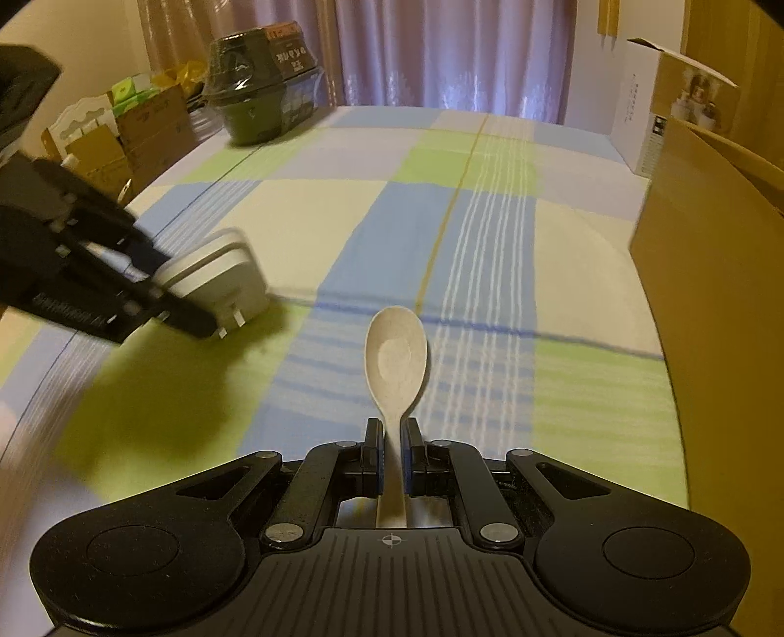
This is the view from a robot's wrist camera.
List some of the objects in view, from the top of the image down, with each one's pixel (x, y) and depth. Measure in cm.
- purple curtain: [510, 57], 97.6 cm
- brown cardboard box: [155, 134], 86.4 cm

